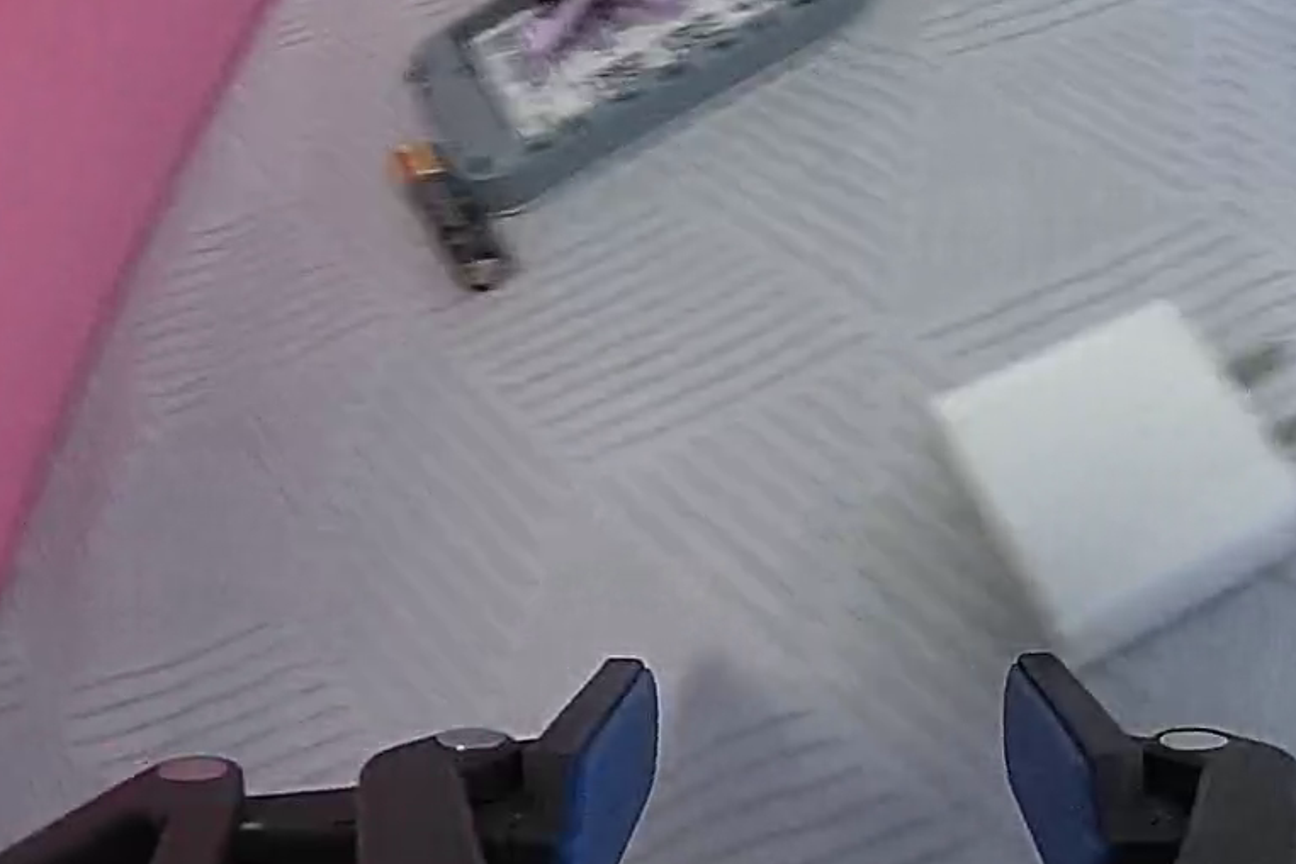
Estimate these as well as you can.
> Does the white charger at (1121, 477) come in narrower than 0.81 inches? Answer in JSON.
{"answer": false}
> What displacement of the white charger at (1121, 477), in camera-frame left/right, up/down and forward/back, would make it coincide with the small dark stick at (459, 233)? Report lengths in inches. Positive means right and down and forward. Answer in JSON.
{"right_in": -4.5, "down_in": -1.7, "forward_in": 2.9}
